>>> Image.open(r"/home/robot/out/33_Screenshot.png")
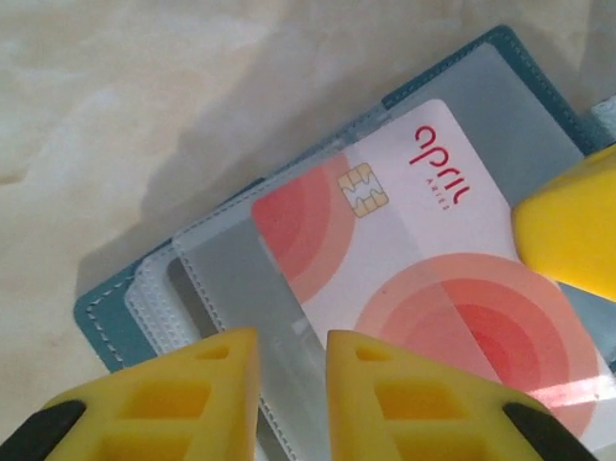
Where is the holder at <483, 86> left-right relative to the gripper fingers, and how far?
6.1 cm to the right
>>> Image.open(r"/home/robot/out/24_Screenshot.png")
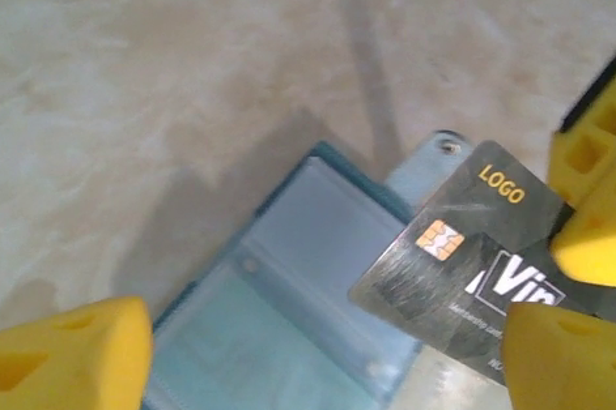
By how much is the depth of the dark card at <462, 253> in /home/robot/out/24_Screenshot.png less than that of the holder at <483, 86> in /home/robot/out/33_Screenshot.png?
2.5 cm
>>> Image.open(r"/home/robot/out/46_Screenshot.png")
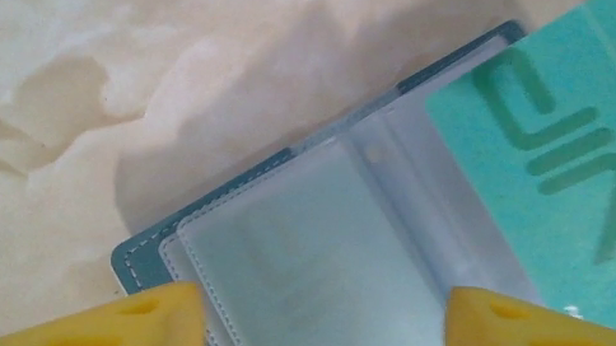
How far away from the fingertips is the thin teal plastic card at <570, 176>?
about 6.6 cm
